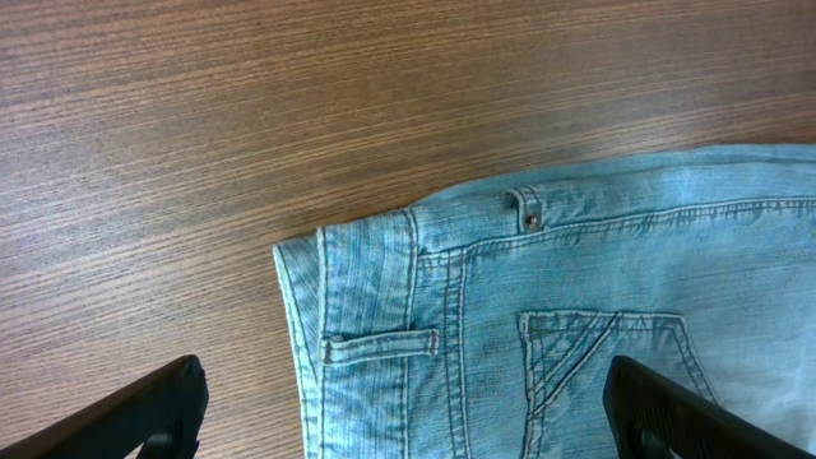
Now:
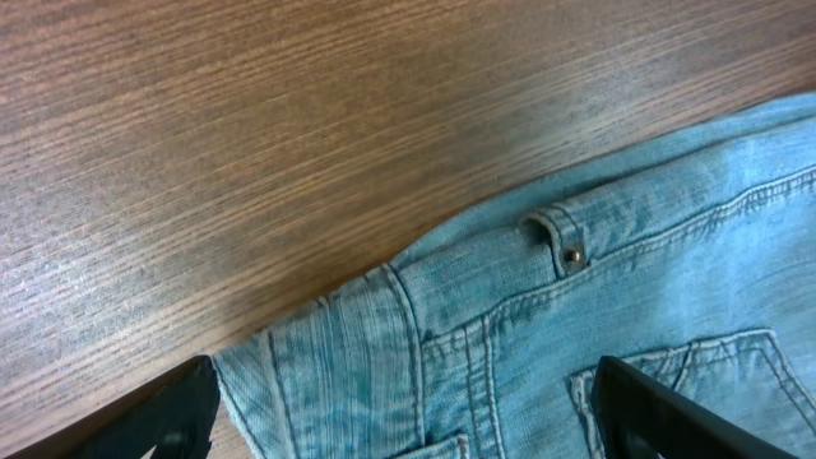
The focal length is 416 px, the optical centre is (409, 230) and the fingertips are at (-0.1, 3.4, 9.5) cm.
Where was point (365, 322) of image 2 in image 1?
[385, 232]
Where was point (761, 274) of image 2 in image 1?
[685, 276]
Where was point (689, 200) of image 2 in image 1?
[627, 202]
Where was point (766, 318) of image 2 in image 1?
[682, 308]
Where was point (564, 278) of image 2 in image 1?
[523, 234]
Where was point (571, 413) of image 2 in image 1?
[516, 338]
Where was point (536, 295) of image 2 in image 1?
[501, 242]
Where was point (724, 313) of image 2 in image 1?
[647, 295]
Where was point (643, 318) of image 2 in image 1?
[581, 282]
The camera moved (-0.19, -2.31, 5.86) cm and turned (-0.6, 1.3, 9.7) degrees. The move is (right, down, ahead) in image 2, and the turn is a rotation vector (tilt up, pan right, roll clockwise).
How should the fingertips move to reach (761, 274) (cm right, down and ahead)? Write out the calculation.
Match in image 1: (685, 276)
Lens distortion: small
Corrected for the turn = (685, 276) rotated by (0.6, -1.3, -9.7) degrees = (675, 225)
Parallax in x = 675 - 761 = -86 px
Pixels from centre = 675 - 409 = 266 px
Depth = (focal length × move right - pixels from centre × move ahead) / parallax = (416 × (-0.19) - 266 × 5.86) / (-86) = (-79.04 - 1558.76) / (-86) = -1637.8 / (-86) = 19.0 cm
Right of the camera ≈ 16.4 cm
Down from the camera ≈ 2.1 cm
From the fingertips = (right, down, depth) - fingertips = (16.4, 2.1, 19.0) - (-0.1, 3.4, 9.5) = (16.5, -1.3, 9.5) cm
Between the fingers? no
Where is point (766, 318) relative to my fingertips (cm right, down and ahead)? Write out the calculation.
Match in image 1: (682, 308)
Lens distortion: small
Corrected for the turn = (682, 308) rotated by (0.6, -1.3, -9.7) degrees = (677, 257)
Parallax in x = 677 - 766 = -89 px
Pixels from centre = 677 - 409 = 268 px
Depth = (focal length × move right - pixels from centre × move ahead) / parallax = (416 × (-0.19) - 268 × 5.86) / (-89) = (-79.04 - 1570.48) / (-89) = -1649.52 / (-89) = 18.5 cm
Right of the camera ≈ 16.2 cm
Down from the camera ≈ 4.0 cm
From the fingertips = (right, down, depth) - fingertips = (16.2, 4.0, 18.5) - (-0.1, 3.4, 9.5) = (16.3, 0.6, 9.0) cm
Between the fingers? no
